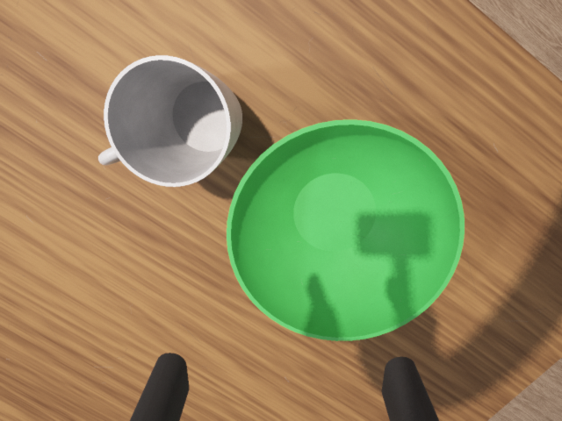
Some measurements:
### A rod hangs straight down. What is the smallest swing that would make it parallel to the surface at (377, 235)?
51°

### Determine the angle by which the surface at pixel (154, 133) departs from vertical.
5°

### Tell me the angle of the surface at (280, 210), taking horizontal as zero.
41°

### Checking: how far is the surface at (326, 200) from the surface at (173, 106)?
18.0 centimeters

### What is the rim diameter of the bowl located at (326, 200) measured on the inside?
19.2 centimeters

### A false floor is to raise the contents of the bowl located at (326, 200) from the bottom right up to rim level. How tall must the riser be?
7.7 centimeters

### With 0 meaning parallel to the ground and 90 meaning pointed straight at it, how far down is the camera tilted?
73°

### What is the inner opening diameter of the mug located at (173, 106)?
8.4 centimeters

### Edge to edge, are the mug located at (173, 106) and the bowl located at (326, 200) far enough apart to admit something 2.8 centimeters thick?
No

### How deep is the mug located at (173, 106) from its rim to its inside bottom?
11.3 centimeters

